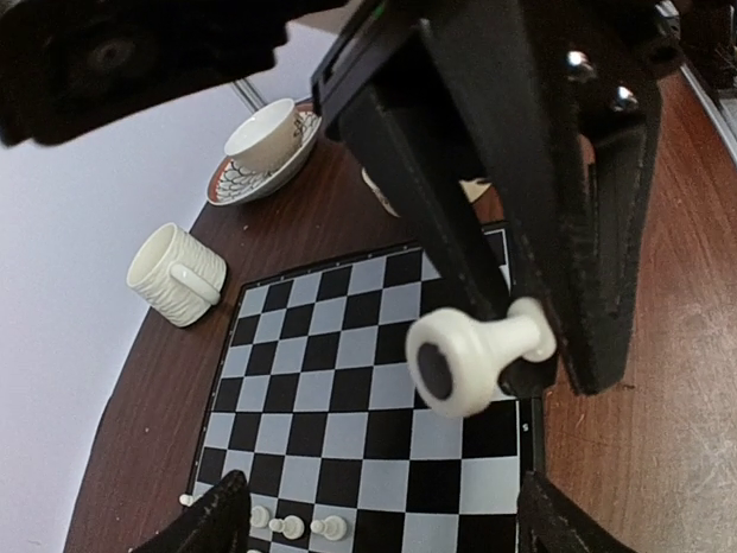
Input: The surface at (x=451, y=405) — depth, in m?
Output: 0.065 metres
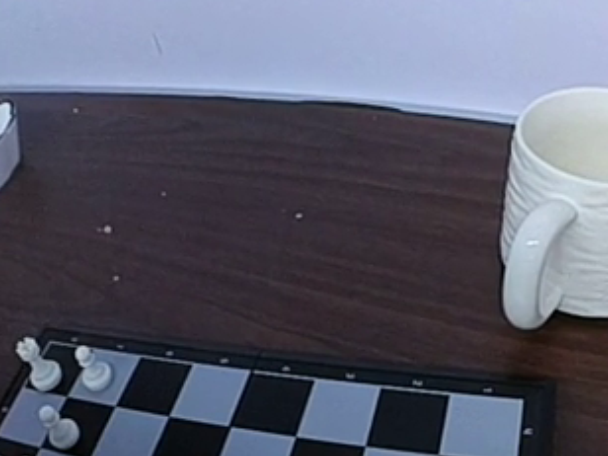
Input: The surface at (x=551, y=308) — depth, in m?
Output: 0.307 metres
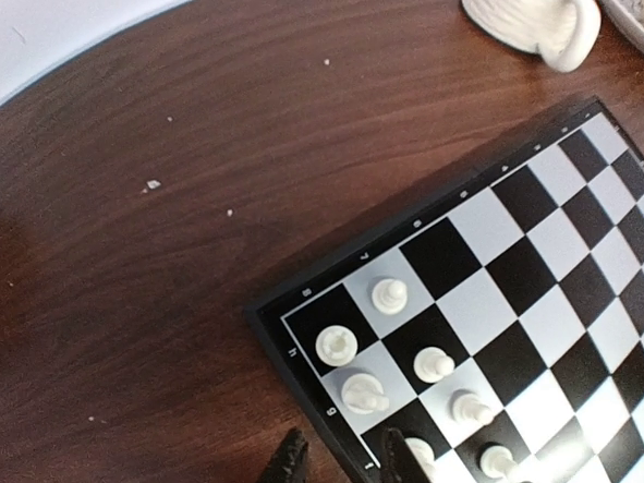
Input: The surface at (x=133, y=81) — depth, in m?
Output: 0.235 metres
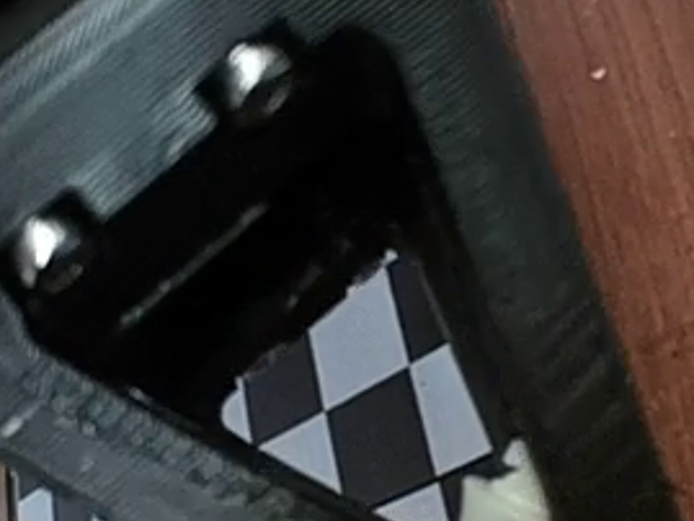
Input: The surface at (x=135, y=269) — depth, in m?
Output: 0.073 metres
